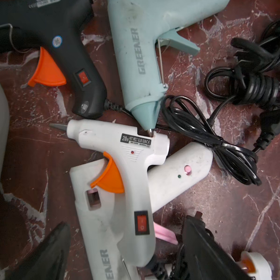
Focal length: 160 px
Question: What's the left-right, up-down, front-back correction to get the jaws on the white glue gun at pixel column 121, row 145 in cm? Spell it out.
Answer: Left by zero centimetres; up by two centimetres; forward by seven centimetres.

